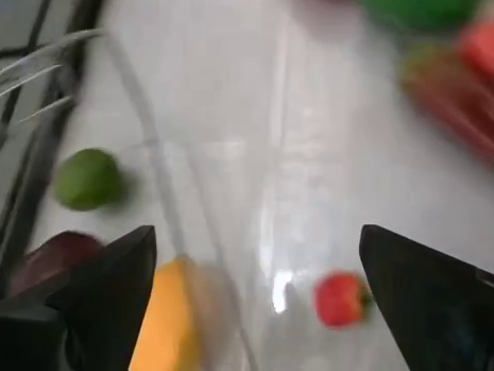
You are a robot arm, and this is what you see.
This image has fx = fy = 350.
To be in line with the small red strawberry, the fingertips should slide 5.1 cm to the right.
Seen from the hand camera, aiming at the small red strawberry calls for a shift down.
